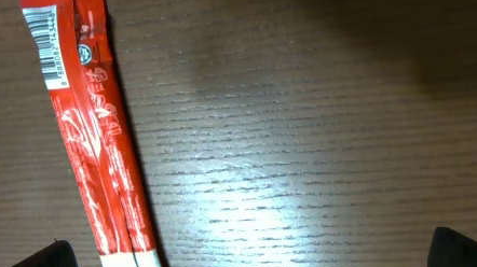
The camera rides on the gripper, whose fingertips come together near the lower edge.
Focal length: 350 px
- How far does the TCP still need to travel forward to reach the level of the red stick packet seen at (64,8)? Tell me briefly.
- 3 in forward.
- Tell me how to nudge the arm so it's aiming right at the red stick packet. Tell me briefly.
- 3 in to the left and 2 in up, roughly.
